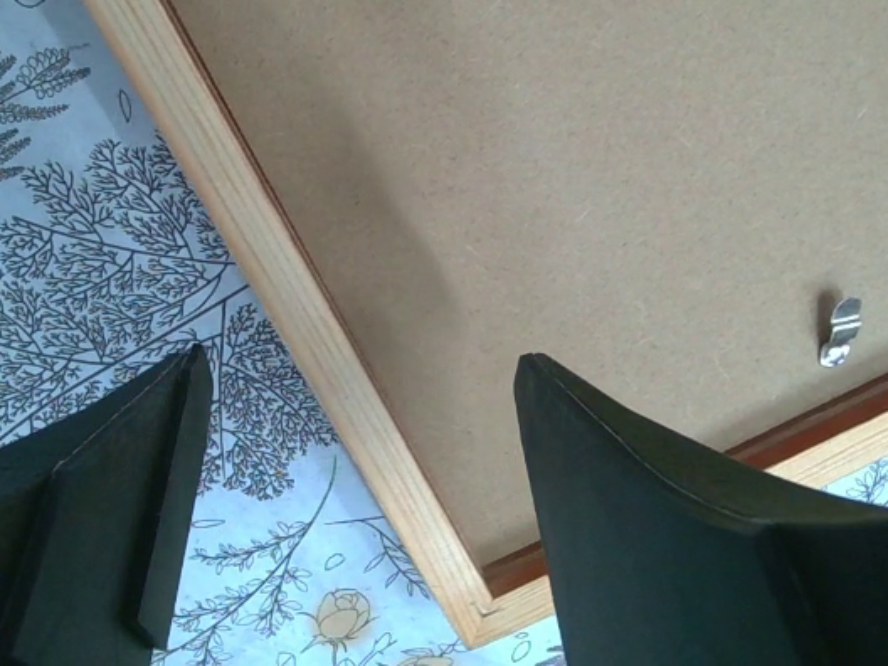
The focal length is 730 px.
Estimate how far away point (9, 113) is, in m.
0.169
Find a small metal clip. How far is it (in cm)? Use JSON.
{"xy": [848, 311], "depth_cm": 19.4}
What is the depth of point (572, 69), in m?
0.170
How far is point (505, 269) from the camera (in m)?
0.182
